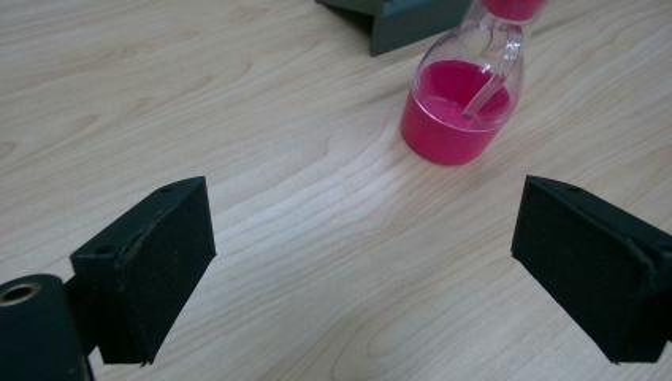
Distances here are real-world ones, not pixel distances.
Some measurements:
Straight-line distance, the spot at x=81, y=200 to the spot at x=222, y=67: 13.9 centimetres.
The distance between the lens and the spot at x=639, y=188 is 23.9 centimetres.
The bottle located at x=463, y=111 is at a depth of 19.8 centimetres.
The estimated depth of the spot at x=81, y=200 from the camera is 20.5 centimetres.
From where the picture was taken, the spot at x=392, y=199 is about 22.0 centimetres away.
